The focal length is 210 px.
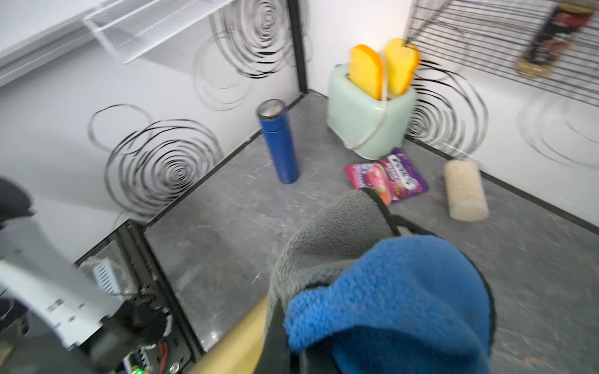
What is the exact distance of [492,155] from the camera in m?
0.510

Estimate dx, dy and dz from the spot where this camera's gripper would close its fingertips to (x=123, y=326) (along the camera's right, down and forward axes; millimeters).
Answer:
(-274, 161, 242)

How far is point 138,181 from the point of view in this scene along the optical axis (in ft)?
1.902

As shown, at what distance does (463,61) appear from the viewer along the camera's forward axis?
0.439 metres

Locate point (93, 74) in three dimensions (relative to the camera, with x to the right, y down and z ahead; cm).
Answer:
(-39.6, -20.5, 41.3)

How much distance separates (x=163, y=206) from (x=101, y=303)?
378 mm

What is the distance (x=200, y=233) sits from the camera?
0.560 metres

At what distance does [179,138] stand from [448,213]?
72.2 cm

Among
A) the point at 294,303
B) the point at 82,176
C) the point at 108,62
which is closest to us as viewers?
the point at 294,303

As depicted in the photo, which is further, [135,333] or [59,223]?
[59,223]

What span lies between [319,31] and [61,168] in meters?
0.731

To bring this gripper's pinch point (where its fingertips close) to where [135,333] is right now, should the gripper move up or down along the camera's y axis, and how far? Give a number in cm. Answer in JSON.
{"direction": "down", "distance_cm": 17.9}

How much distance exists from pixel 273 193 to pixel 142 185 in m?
0.371

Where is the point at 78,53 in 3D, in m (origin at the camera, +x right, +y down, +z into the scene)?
(-0.395, -0.228, 0.383)

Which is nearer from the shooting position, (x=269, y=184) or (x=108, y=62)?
(x=108, y=62)

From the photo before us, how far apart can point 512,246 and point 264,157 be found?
2.057ft

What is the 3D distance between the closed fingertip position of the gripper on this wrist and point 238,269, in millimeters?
443

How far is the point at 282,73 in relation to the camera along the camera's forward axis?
742mm

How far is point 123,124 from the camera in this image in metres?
0.489

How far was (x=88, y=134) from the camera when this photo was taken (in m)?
0.453

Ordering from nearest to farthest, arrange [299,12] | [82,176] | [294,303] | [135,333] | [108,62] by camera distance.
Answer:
[294,303]
[135,333]
[108,62]
[82,176]
[299,12]

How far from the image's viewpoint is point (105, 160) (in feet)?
1.646

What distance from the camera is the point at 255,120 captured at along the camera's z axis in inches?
30.08

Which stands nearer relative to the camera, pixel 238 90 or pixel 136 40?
pixel 136 40

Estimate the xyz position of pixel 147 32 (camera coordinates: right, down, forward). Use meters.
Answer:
(-0.265, -0.261, 0.379)

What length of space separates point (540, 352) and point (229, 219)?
65.1 centimetres

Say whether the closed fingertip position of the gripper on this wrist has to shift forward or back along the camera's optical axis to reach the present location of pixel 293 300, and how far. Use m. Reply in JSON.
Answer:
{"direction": "back", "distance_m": 0.024}
